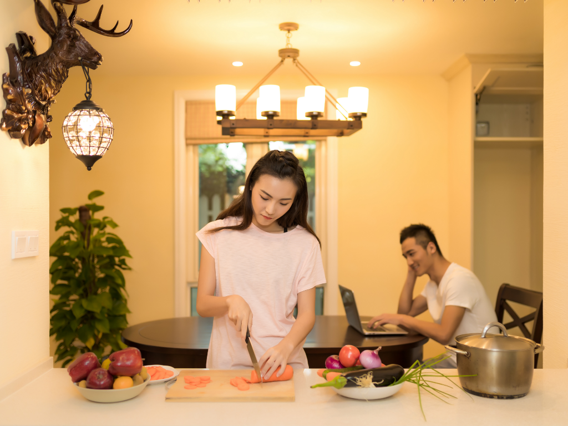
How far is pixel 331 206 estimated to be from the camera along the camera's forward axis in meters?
4.02

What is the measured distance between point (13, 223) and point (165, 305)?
2667 mm

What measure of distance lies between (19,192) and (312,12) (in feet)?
6.39

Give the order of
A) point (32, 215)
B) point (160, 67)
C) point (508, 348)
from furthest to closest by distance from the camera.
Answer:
point (160, 67), point (32, 215), point (508, 348)

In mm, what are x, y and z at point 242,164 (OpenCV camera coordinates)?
(-358, -415, 4152)

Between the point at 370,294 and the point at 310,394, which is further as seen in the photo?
the point at 370,294

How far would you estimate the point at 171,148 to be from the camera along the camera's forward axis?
402 cm

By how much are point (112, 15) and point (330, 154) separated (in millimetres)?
1947

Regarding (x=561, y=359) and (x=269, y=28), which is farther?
(x=269, y=28)

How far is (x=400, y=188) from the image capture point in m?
4.04

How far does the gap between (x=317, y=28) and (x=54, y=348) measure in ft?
10.4

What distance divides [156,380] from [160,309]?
8.81 feet

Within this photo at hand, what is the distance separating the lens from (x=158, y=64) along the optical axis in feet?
12.2

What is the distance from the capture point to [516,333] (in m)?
3.84

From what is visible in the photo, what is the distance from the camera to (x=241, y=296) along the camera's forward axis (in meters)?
1.62

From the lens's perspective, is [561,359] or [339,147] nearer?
[561,359]

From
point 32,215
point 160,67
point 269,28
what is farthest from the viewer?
point 160,67

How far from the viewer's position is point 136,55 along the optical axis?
353cm

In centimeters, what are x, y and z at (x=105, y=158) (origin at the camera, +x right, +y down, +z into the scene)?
(-147, -45, 401)

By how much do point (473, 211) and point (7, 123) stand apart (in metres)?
3.43

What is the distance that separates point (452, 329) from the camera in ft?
8.23

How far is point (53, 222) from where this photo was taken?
3965 mm

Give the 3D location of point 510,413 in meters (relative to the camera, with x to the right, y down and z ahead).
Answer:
(0.58, 0.51, 1.24)
